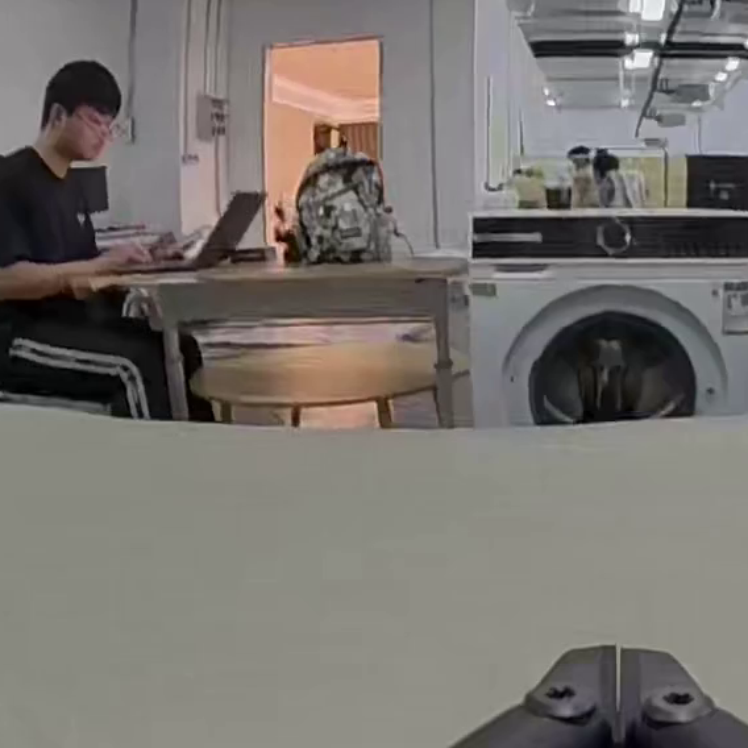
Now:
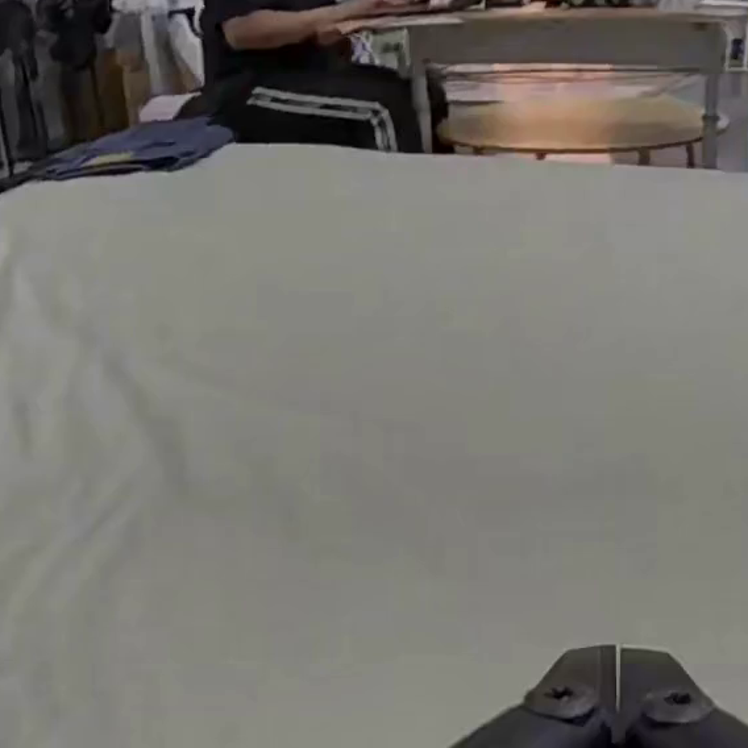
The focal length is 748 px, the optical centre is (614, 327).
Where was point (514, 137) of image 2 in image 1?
[264, 390]
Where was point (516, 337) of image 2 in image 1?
[186, 607]
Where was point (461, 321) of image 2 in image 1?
[144, 593]
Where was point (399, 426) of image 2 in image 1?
[79, 686]
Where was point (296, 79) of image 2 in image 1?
[56, 330]
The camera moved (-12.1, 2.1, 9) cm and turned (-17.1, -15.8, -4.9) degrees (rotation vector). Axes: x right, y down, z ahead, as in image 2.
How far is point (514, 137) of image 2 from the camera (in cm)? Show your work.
Match in image 1: (264, 390)
Lens distortion: too large to triangulate
Depth ≈ 173.5 cm
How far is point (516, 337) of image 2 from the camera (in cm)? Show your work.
Match in image 1: (186, 607)
Lens distortion: too large to triangulate
Depth ≈ 51.8 cm
